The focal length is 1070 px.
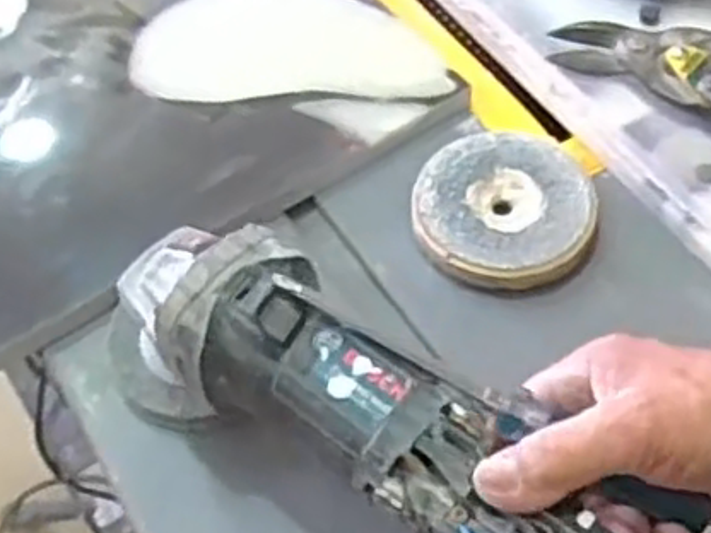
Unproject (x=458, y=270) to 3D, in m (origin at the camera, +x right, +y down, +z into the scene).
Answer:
(0.056, 0.002, 0.580)

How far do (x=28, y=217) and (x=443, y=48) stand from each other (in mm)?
277

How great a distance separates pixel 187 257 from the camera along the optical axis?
0.503m

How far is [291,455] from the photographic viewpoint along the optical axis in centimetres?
53.5

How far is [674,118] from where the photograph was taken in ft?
1.976

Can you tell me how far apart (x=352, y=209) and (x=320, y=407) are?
0.653ft

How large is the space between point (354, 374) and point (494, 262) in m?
0.152

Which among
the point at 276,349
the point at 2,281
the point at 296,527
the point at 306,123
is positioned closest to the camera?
the point at 276,349

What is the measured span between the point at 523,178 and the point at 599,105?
68 mm

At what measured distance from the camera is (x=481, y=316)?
0.585 meters

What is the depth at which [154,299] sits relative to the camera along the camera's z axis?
0.502 meters

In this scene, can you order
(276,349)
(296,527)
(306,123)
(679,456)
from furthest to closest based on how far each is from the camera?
(306,123) > (296,527) > (276,349) > (679,456)

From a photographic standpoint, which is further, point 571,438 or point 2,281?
point 2,281

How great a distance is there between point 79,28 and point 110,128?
0.304 ft

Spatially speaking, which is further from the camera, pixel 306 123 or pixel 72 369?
pixel 306 123

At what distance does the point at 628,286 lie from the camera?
57.6 cm

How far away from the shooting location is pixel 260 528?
0.522m

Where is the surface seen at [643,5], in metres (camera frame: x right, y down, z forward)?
(0.180, -0.162, 0.657)

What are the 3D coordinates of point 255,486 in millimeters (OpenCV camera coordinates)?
(-49, 107, 528)

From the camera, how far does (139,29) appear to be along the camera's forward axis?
2.270 ft

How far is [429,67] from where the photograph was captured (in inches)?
25.99

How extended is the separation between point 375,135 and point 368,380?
0.228m

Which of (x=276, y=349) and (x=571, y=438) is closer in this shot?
(x=571, y=438)
